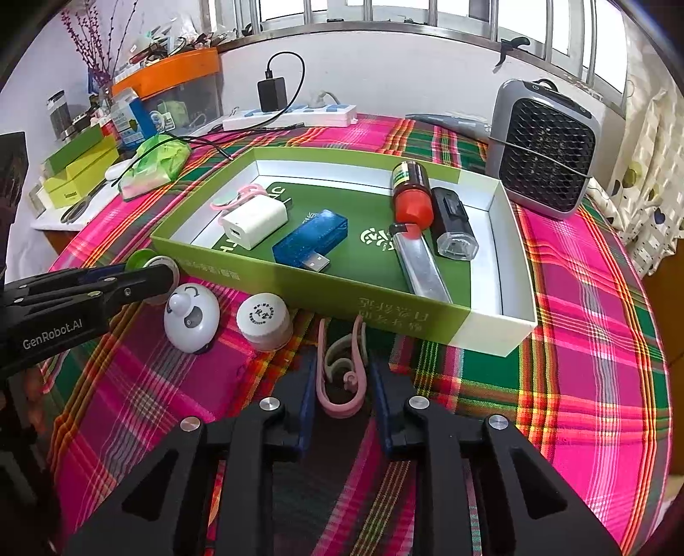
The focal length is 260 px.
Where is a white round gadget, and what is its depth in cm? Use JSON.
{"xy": [192, 316], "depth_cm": 12.5}
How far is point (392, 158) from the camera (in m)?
0.202
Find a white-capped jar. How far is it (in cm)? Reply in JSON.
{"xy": [265, 321], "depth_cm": 12.3}
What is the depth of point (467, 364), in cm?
12.3
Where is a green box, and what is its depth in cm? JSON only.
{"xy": [299, 284], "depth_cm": 12.9}
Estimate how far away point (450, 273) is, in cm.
16.2
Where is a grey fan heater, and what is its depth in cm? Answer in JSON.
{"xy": [543, 149], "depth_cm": 16.2}
